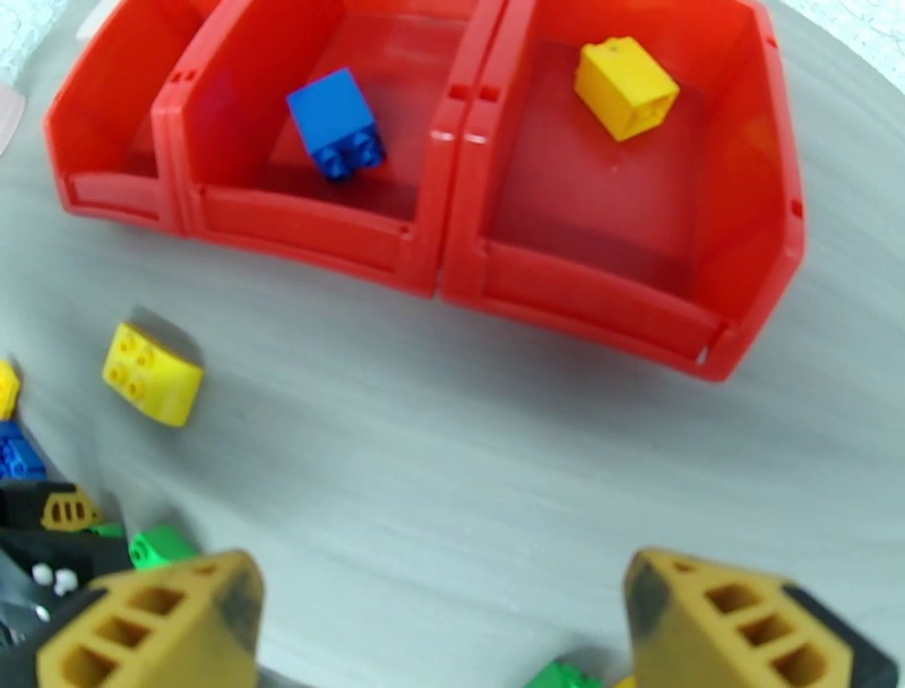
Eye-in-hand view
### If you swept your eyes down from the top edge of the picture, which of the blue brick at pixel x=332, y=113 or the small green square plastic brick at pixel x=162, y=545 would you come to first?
The blue brick.

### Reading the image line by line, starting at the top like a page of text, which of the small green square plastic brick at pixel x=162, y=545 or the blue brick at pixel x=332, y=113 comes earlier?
The blue brick.

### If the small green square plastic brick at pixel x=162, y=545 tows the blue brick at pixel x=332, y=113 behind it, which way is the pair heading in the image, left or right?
Left.

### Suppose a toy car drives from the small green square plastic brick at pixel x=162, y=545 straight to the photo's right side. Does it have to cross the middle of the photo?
Yes.

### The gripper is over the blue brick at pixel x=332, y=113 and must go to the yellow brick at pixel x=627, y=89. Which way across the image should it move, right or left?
Right.

